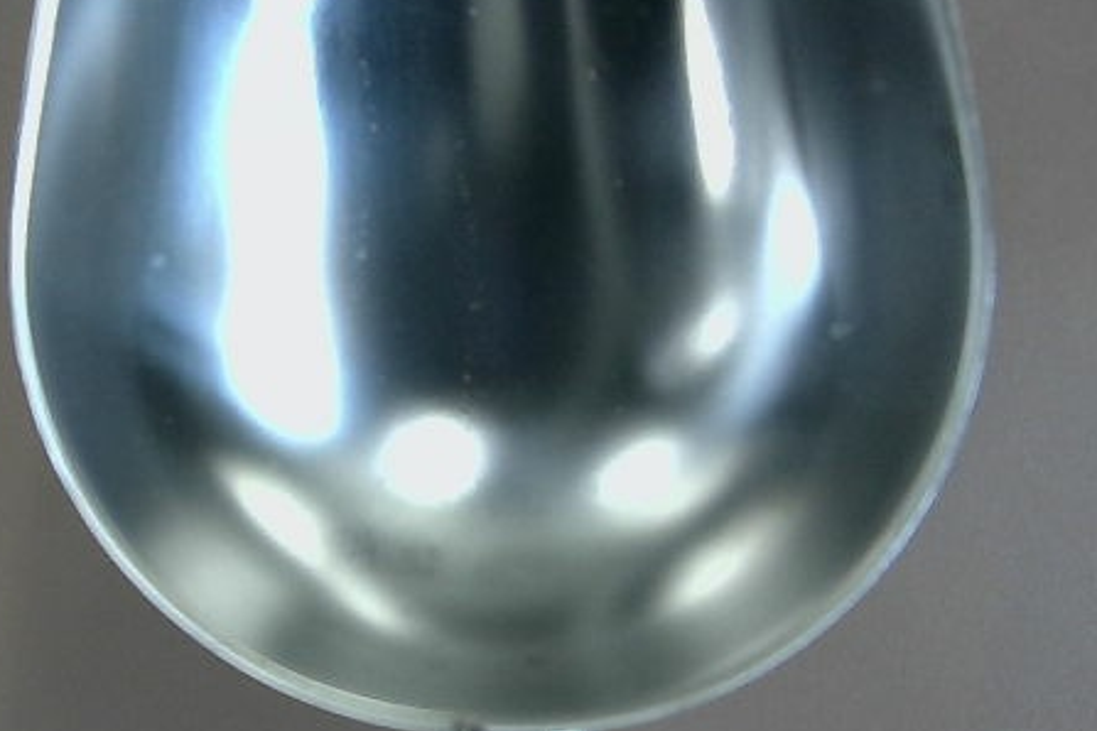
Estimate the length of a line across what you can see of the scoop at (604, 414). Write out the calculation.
True size ≈ 10.7 cm
Edges: (35, 414), (965, 414)
Size in the image = 965 − 35 = 930 px
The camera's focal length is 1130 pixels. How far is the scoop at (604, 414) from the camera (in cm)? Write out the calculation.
Distance = focal length × true size ÷ size in the image = 1130 × 10.7 ÷ 930 = 13.0 cm
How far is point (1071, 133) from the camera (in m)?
0.25
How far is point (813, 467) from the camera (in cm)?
13.0
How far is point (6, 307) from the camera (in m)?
0.28
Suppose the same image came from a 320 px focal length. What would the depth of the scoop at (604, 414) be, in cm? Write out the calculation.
Distance = focal length × true size ÷ size in the image = 320 × 10.7 ÷ 930 = 3.7 cm
